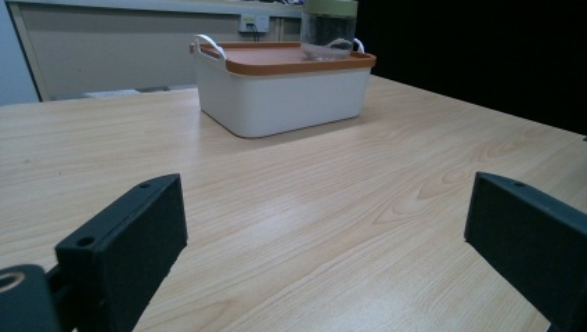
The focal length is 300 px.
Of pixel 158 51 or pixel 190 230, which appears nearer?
pixel 190 230

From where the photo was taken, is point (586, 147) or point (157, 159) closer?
point (157, 159)

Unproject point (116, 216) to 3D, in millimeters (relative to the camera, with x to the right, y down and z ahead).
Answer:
(-40, 12, 67)

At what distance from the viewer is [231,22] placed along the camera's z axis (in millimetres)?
1805

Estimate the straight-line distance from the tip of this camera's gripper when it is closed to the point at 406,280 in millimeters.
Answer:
175

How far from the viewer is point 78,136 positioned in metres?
0.436

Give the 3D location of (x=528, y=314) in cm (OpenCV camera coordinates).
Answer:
(17.5, 11.1, 22.0)

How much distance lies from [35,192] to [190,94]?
1.357 feet

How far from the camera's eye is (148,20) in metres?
1.553

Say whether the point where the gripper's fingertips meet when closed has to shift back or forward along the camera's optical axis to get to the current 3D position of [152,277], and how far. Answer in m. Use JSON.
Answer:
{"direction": "back", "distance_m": 0.037}

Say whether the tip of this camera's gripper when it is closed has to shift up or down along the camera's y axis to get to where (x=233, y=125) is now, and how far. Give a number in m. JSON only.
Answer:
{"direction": "up", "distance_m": 0.071}

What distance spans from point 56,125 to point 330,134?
0.438 m

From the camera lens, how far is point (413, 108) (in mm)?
712

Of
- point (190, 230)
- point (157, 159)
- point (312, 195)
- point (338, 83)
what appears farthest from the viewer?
point (338, 83)

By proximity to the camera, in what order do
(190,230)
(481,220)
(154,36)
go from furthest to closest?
(154,36)
(190,230)
(481,220)

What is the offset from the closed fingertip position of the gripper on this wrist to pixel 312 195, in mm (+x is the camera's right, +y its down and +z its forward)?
(12, 28, 229)

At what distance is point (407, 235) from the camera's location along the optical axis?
0.291 m

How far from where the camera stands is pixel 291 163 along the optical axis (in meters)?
0.408

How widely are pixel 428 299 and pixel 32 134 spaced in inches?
21.31

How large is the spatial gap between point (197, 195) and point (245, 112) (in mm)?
173

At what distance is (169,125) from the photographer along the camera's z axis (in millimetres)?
502

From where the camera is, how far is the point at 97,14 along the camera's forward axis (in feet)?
4.663

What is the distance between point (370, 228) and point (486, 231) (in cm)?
21.0

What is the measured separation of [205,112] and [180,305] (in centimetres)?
41.9

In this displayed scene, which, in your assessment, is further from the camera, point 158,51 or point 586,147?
point 158,51

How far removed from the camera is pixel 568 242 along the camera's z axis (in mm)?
68

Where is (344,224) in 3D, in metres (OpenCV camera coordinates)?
(0.052, 0.059, 0.298)
